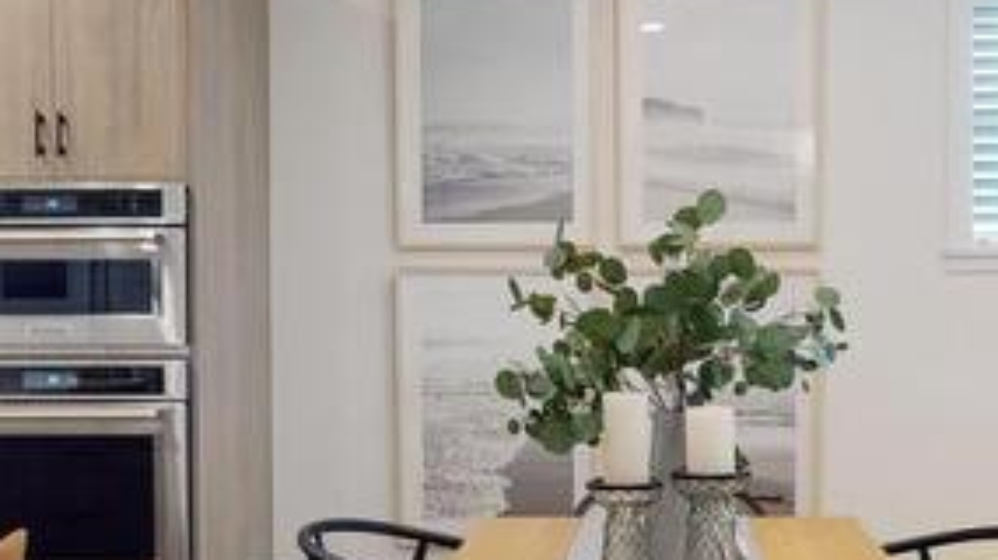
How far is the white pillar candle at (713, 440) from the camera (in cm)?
198.2
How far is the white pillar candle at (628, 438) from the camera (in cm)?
201.2
